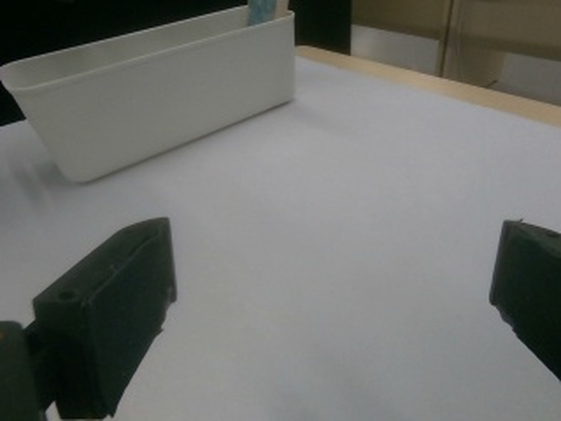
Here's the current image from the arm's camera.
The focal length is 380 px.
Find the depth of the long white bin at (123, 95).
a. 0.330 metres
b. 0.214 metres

a

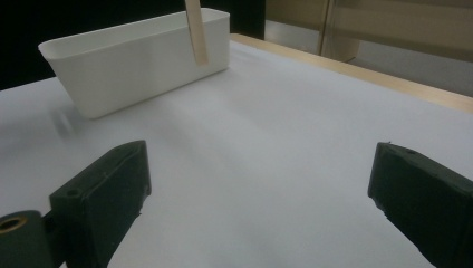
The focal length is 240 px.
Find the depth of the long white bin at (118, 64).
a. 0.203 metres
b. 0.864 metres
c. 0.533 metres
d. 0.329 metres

d

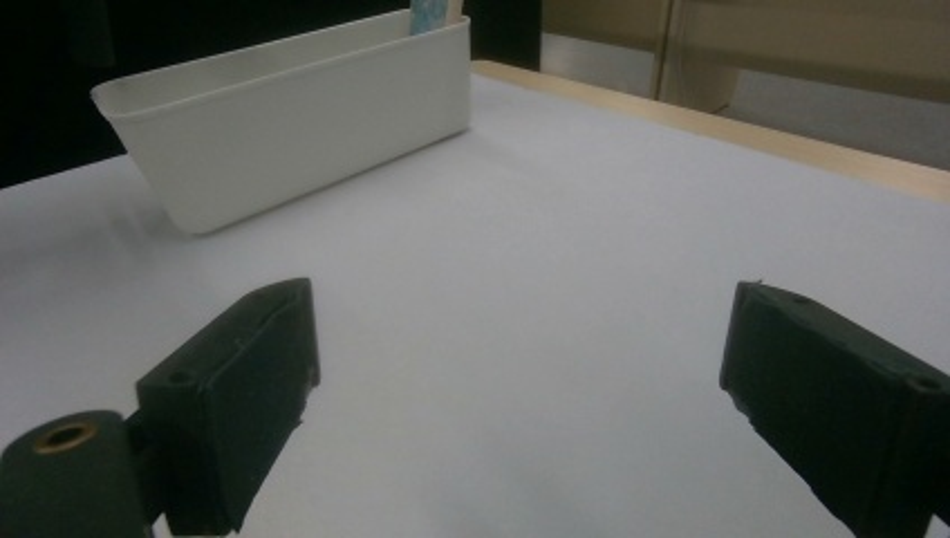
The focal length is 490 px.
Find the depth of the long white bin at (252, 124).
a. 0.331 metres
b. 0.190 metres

a

